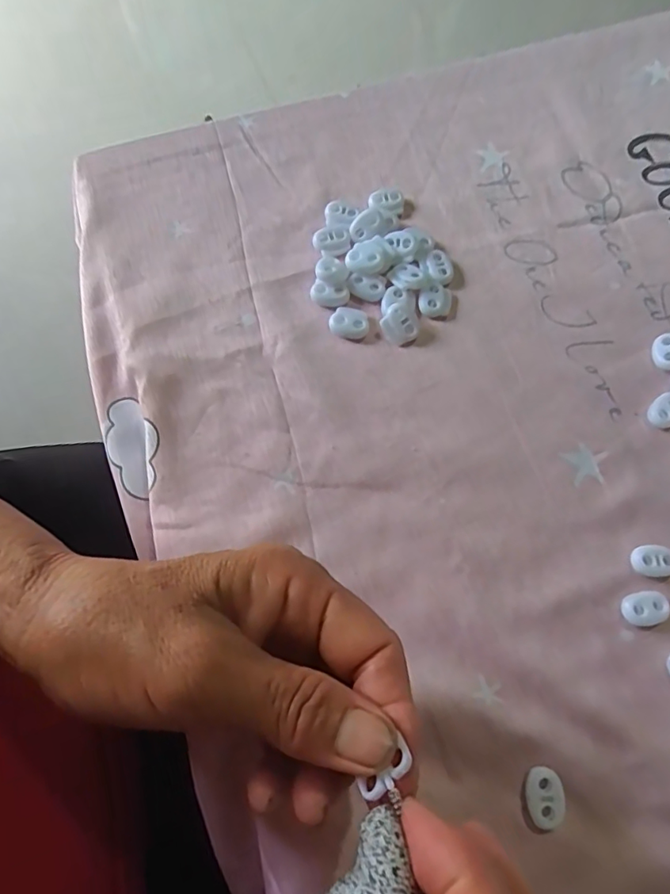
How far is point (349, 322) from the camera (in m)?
0.29
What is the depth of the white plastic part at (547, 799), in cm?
22.2
